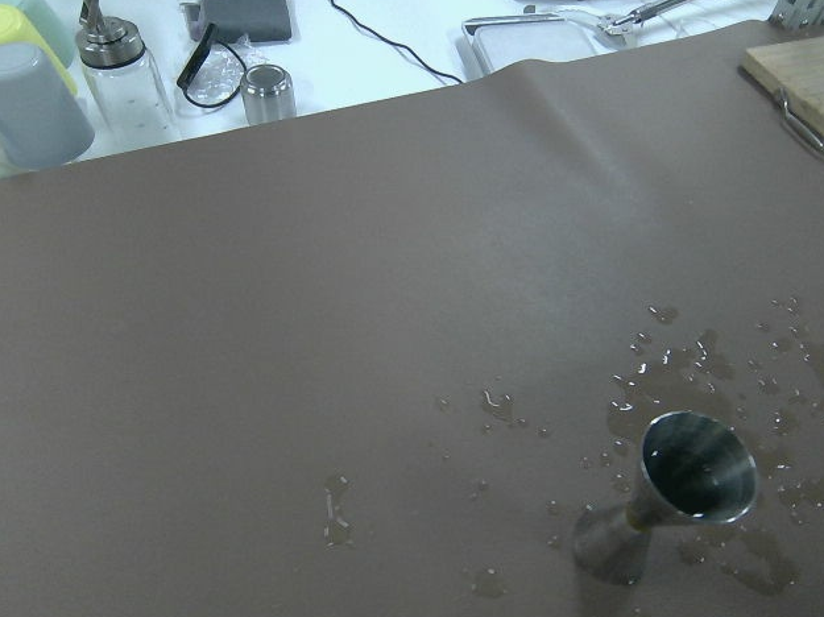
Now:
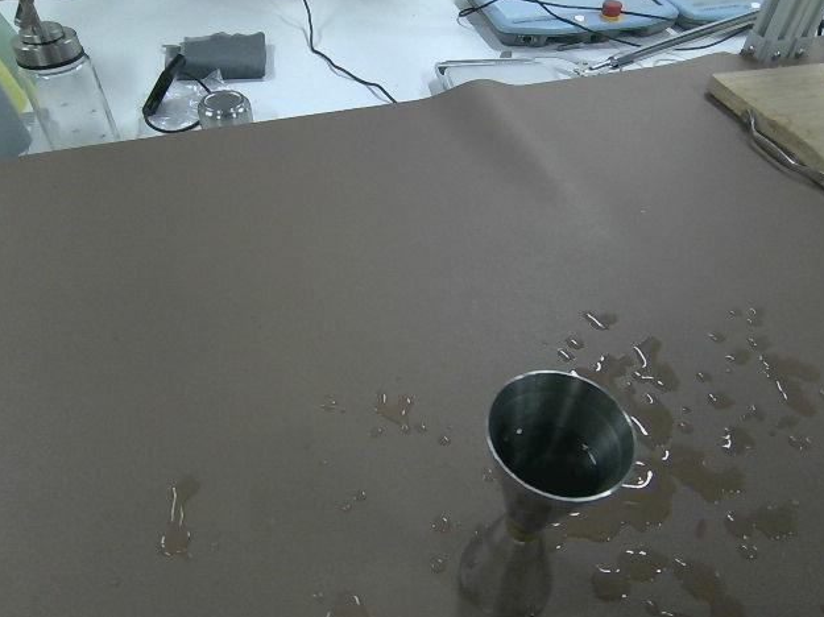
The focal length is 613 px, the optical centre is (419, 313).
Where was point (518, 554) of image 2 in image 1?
[633, 539]
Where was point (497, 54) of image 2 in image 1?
[521, 8]
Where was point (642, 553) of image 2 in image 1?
hidden
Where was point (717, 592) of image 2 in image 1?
[776, 553]
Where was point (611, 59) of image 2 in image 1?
[633, 13]
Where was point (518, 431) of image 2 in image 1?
[654, 454]
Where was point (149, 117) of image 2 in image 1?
[186, 91]
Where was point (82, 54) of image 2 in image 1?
[144, 50]
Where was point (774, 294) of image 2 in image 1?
[810, 283]
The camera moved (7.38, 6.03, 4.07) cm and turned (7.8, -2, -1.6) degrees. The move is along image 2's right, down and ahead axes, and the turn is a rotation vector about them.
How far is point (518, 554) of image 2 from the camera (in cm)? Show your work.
Match in image 1: (633, 539)
Lens distortion: small
With the camera's turn undone = (633, 539) rotated by (-7.8, 2, 1.6) degrees = (664, 650)
Disparity in x = 664 - 518 = 146 px
Pixels from centre = 664 - 419 = 245 px
Depth = (focal length * move right - pixels from centre * move ahead) / disparity = (613 * 7.38 - 245 * 4.07) / 146 = (4523.94 - 997.15) / 146 = 3526.79 / 146 = 24.2 cm
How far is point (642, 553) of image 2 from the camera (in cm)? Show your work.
Match in image 1: hidden, so can't triangulate
Depth by eye ≈ 28.3 cm
